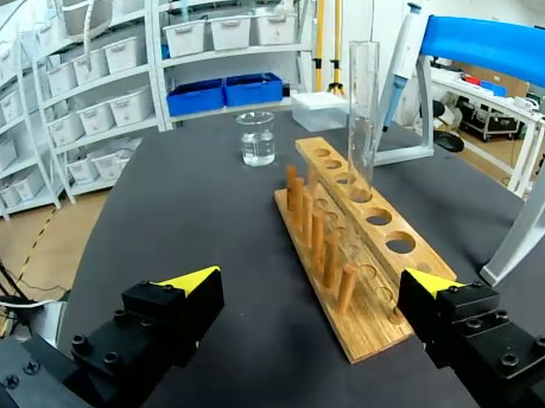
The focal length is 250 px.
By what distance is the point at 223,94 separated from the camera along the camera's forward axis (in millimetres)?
1679

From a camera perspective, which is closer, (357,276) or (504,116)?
(357,276)

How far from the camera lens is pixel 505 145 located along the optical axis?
213.9cm

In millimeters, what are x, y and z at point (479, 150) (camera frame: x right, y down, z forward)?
(1833, -458, 1644)

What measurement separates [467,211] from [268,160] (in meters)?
0.340

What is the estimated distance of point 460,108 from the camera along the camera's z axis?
2384mm

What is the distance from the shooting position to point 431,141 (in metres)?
0.410

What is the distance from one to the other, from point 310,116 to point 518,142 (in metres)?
3.793

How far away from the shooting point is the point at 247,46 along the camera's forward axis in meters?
1.463

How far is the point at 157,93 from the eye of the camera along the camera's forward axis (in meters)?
1.559

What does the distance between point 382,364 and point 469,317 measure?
0.138 m

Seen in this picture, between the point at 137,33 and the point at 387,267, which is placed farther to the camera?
the point at 137,33

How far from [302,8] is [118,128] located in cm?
179.0

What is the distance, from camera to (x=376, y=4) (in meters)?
1.802

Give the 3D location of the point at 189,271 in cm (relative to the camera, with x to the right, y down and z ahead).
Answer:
(-9.4, 7.5, 26.3)

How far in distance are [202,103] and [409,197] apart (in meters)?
1.636

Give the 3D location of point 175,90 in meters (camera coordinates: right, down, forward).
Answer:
(-0.854, -0.919, 1.847)

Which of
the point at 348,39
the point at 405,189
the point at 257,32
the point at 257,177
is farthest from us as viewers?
the point at 348,39

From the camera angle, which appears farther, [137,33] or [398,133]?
[137,33]

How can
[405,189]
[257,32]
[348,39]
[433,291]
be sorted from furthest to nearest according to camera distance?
1. [348,39]
2. [257,32]
3. [405,189]
4. [433,291]

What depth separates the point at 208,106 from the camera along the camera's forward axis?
165.6cm

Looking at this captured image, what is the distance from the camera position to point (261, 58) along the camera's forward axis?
6.635ft

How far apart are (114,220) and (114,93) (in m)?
2.184
